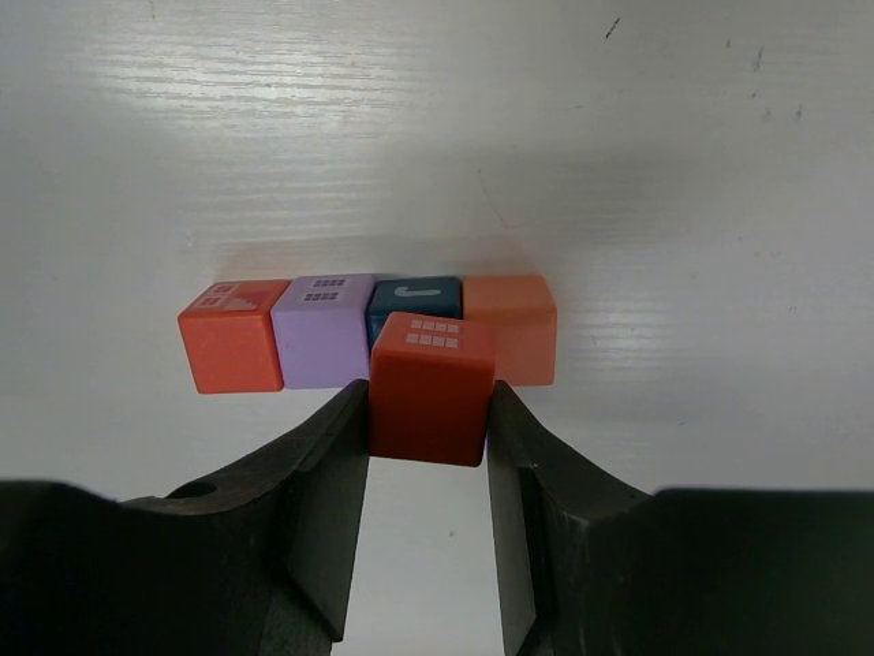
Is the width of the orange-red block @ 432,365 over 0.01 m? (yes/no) yes
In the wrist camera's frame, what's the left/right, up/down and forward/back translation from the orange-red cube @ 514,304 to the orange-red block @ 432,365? left 0.025 m, then down 0.016 m, then back 0.042 m
